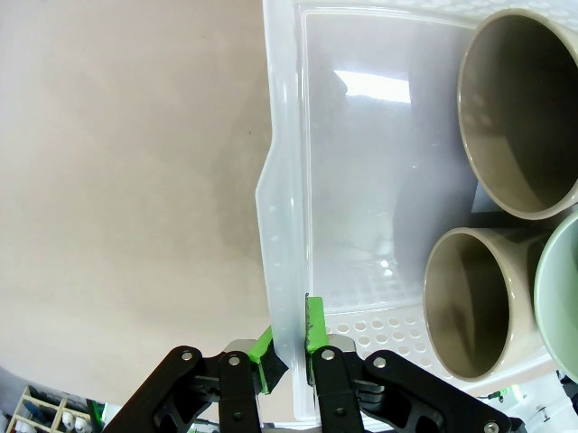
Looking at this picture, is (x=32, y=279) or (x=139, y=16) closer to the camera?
(x=139, y=16)

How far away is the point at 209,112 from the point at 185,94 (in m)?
0.016

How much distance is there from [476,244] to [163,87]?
203 millimetres

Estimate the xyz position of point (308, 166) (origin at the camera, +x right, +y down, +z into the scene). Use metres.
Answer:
(0.011, -0.031, 0.185)

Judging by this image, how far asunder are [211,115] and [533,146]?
19.1 cm

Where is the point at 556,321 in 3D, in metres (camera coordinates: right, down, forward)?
(0.142, 0.053, 0.125)

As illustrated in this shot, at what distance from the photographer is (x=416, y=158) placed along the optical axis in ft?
0.618

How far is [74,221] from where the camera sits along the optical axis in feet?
0.598

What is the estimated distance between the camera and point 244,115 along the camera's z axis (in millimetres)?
155

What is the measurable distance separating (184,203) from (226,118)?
5.4 cm

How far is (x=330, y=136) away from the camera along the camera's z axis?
18.0cm

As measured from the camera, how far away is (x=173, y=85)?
0.145 metres

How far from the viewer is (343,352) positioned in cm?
10.6

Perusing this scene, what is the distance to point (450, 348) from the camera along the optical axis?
18.1 centimetres

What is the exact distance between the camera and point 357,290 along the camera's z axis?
226mm

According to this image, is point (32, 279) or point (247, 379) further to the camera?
point (32, 279)

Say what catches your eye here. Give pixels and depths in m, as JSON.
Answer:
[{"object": "basket wall", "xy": [283, 180], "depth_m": 0.097}]

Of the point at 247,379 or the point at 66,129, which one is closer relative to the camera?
the point at 247,379
